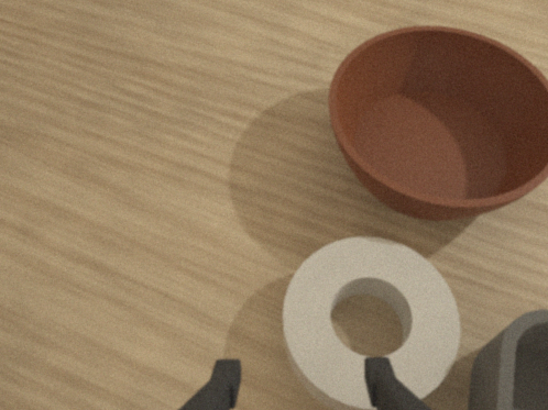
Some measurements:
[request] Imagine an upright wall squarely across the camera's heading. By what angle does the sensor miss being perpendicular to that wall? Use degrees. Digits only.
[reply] 30
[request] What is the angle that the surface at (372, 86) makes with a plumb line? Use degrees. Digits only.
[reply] 23
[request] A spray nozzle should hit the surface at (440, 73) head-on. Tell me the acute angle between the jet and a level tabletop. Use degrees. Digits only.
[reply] 23
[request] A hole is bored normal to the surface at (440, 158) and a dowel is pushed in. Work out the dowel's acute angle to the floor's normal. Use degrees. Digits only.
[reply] 0
